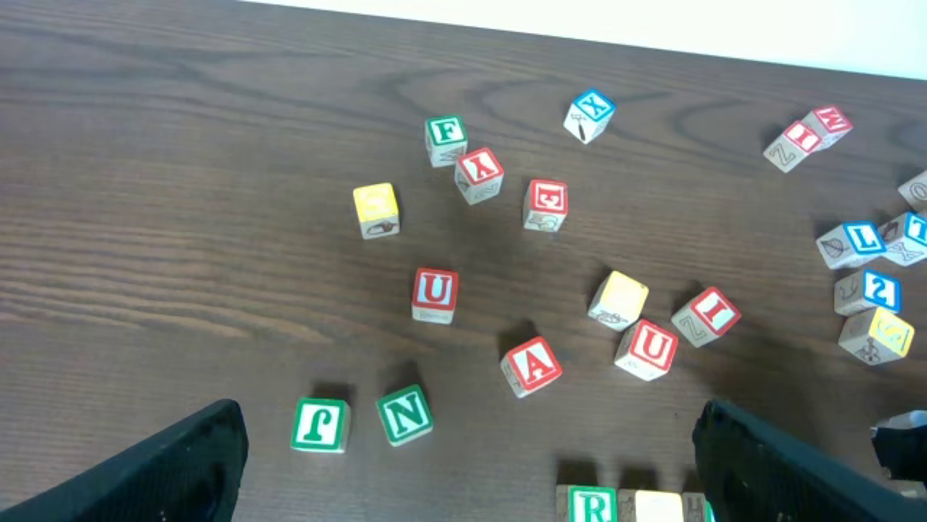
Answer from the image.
1. If this photo were flipped left-to-right, would the plain cube at pixel x=616, y=306 be to the left or right of the yellow block at pixel x=374, y=197?
left
2. If you're looking at the yellow block at pixel x=374, y=197 in the image and want to look at the plain cube at pixel x=616, y=306 next, which way do you shift your gaze, right or left?
right
3. If the photo is revealed on screen with an upward wipe, which of the plain cube at pixel x=616, y=306 or the yellow block at pixel x=374, y=197 shows up first?
the plain cube
4. With scissors working down from the picture's top, which of the plain cube at pixel x=616, y=306 or the baseball-face cube at pixel x=478, y=174 do they reach first?
the baseball-face cube
